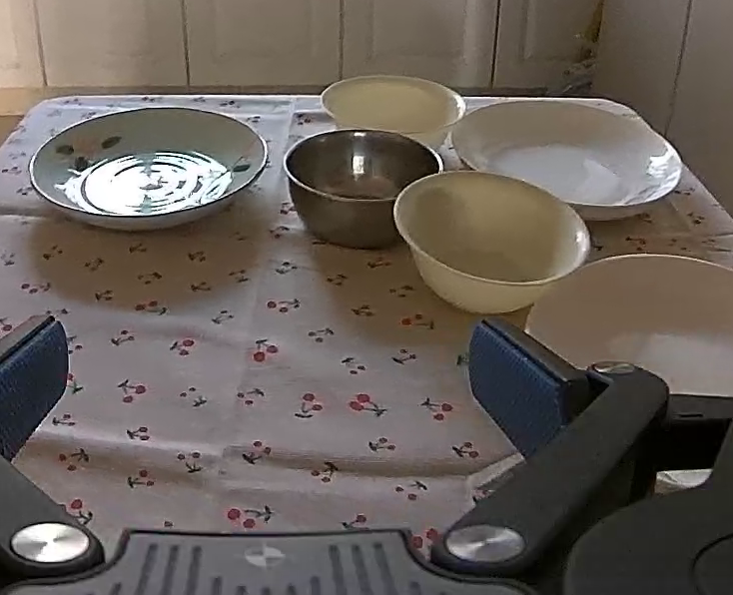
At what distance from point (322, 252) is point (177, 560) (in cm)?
39.2

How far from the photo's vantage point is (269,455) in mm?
324

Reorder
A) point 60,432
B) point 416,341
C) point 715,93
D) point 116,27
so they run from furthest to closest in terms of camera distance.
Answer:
1. point 116,27
2. point 715,93
3. point 416,341
4. point 60,432

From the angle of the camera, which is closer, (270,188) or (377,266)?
(377,266)

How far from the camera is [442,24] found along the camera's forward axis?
1634mm

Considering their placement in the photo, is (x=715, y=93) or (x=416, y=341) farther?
(x=715, y=93)

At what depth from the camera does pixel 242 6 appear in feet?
5.21

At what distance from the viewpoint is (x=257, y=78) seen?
66.83 inches

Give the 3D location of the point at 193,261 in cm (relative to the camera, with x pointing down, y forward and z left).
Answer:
(-2.1, 43.8, 10.2)

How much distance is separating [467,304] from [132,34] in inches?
58.45

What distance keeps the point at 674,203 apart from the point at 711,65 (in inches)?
17.45

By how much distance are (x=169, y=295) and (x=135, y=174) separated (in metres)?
0.15

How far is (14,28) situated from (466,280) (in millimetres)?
1637

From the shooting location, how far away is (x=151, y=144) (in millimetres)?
539

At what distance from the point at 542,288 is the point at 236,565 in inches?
12.71

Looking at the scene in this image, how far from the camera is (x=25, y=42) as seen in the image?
1615 millimetres

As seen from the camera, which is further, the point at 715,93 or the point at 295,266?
the point at 715,93

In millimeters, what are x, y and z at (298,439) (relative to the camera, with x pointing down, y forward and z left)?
(64, 333, 30)

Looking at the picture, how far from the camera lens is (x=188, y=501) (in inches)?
11.80

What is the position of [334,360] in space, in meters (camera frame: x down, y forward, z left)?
(0.032, 0.377, 0.016)

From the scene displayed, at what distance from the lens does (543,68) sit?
1.71 m

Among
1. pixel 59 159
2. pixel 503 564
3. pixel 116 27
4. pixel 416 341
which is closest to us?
pixel 503 564

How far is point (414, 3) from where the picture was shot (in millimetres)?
1600
